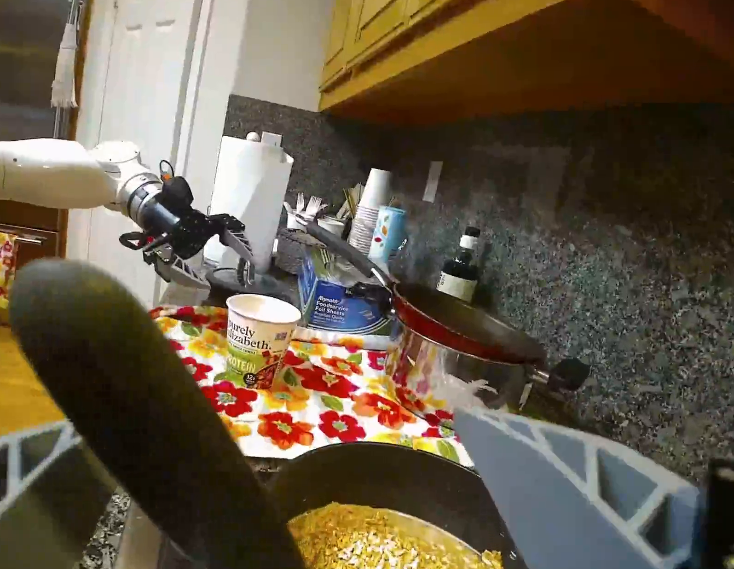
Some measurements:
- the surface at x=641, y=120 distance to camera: 62 centimeters
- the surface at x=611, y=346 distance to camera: 62 centimeters
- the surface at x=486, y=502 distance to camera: 24 centimeters
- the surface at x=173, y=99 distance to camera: 158 centimeters
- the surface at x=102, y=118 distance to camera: 185 centimeters
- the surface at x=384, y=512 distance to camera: 26 centimeters
